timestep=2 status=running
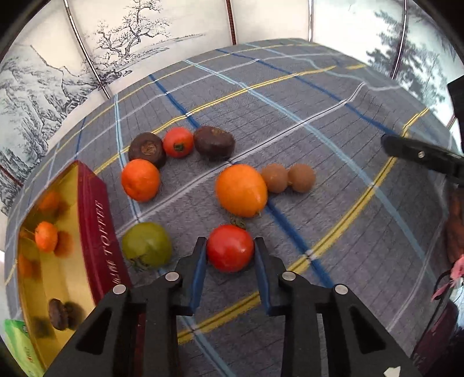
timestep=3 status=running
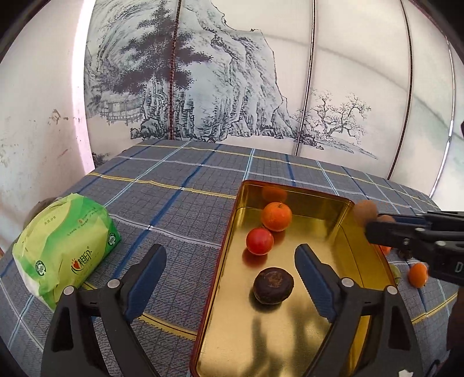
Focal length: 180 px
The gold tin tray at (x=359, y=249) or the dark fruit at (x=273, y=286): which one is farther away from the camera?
the gold tin tray
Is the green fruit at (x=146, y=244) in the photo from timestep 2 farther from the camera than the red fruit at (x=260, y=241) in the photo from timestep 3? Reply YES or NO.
NO
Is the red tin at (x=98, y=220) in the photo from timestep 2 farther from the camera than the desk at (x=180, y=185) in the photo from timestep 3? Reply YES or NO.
NO
